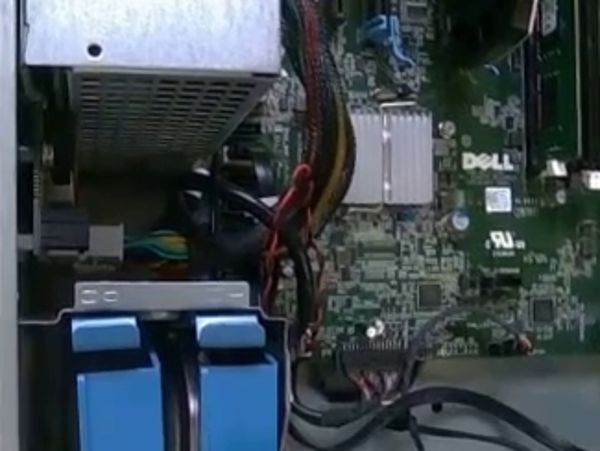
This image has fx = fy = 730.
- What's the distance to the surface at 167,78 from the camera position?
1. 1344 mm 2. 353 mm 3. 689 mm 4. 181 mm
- 4
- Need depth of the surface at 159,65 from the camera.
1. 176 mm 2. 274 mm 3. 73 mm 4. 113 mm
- 1
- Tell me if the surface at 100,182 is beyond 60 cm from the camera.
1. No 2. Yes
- 1
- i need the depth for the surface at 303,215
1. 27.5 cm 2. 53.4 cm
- 1
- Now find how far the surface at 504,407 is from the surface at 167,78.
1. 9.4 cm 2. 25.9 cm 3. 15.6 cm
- 2
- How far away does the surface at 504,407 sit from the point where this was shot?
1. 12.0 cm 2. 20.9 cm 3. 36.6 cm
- 3
